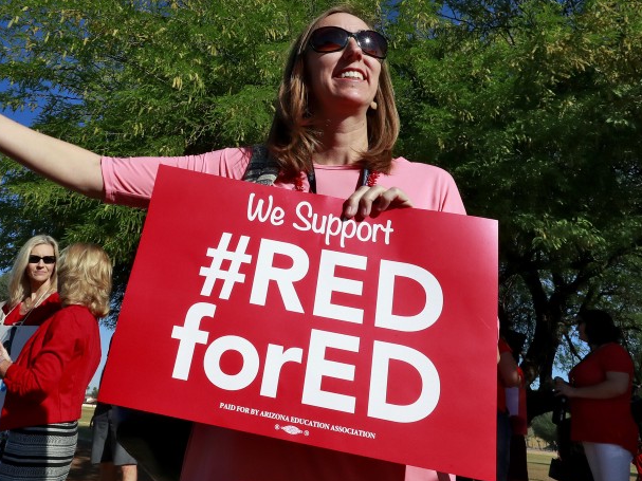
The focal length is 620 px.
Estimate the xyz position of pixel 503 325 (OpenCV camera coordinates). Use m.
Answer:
(2.63, 1.22, 9.30)

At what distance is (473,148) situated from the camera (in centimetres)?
728

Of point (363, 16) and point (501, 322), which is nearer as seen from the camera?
point (363, 16)

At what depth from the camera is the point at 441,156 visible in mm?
7590

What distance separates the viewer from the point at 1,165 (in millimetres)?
6168

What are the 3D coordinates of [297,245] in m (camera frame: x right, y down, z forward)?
(-0.06, 0.01, 1.42)

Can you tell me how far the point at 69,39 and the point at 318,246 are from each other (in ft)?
19.2

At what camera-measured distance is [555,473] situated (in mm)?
8762

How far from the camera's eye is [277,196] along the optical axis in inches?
57.1

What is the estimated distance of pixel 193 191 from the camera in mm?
1445

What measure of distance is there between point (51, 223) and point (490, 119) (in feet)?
17.4

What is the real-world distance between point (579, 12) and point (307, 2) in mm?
3402

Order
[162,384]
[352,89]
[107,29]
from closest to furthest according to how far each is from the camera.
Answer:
[162,384], [352,89], [107,29]

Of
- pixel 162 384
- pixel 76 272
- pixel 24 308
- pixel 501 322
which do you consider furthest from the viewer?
pixel 501 322

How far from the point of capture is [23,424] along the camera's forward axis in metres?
2.87

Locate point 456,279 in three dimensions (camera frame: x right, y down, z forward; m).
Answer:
(0.30, 0.09, 1.41)

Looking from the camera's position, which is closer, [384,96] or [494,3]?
[384,96]

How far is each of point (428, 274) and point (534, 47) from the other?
6164 mm

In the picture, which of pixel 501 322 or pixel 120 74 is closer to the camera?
pixel 120 74

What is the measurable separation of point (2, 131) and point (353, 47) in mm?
913

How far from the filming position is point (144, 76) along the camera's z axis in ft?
21.2

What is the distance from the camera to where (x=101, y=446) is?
6.13 metres

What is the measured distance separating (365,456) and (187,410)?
1.20 ft
